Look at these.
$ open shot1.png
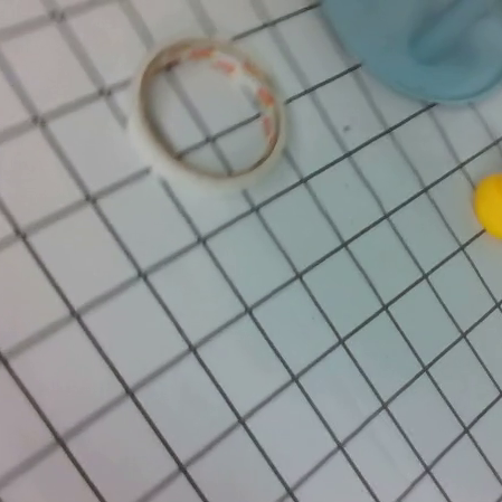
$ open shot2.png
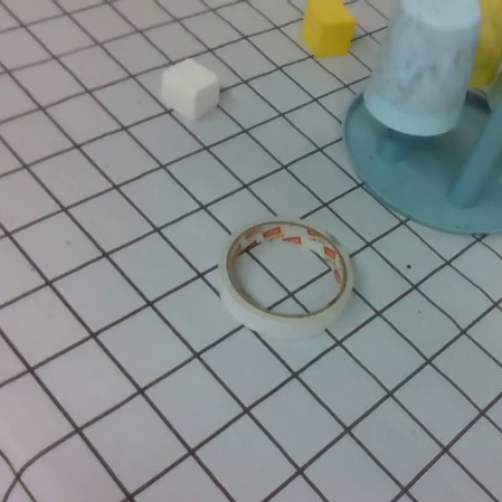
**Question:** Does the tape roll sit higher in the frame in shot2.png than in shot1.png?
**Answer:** no

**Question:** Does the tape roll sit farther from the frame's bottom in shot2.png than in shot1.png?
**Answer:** no

